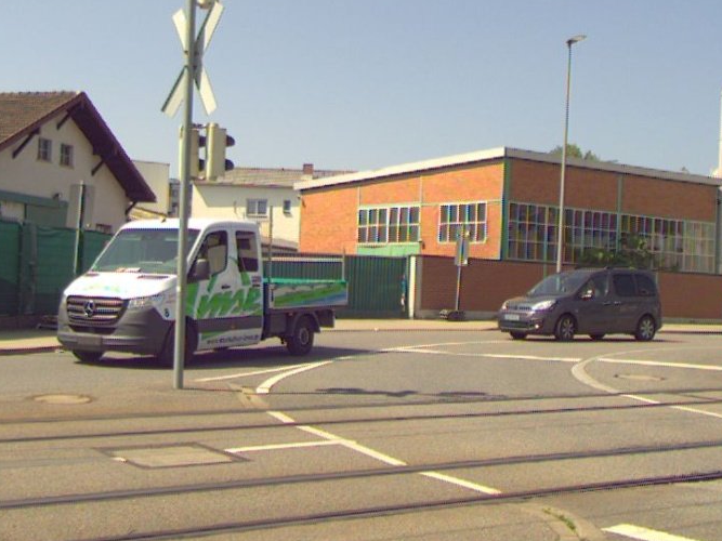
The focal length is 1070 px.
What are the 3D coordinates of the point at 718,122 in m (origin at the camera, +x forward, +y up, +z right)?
(46.85, 6.04, 14.99)

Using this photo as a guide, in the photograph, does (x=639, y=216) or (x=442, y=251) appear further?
(x=639, y=216)

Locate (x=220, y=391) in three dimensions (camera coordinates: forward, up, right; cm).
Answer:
(1155, -127, -156)

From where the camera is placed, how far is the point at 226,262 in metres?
16.8

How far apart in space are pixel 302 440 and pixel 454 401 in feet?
11.3

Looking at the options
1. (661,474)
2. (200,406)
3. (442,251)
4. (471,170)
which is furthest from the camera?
(471,170)

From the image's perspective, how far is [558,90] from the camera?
36690mm

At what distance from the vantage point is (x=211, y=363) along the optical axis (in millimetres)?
15228

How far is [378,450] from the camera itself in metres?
8.25

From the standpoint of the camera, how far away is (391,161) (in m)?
42.7

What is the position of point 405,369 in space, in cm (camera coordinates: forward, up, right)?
(1514, -135, 59)

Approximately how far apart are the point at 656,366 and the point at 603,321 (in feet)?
31.6

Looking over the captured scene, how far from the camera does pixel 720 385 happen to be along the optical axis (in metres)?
14.7

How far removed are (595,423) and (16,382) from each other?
6317 millimetres

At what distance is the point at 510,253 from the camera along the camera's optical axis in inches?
1425

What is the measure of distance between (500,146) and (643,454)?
29.9 meters

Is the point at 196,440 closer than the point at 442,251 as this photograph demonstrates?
Yes

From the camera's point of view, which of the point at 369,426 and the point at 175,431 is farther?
the point at 369,426

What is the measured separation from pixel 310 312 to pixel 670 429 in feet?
32.9

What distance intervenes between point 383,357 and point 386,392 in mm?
5116

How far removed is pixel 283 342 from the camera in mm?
20081

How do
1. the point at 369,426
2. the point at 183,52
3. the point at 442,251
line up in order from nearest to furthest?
the point at 369,426 → the point at 183,52 → the point at 442,251

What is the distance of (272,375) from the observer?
13435 millimetres
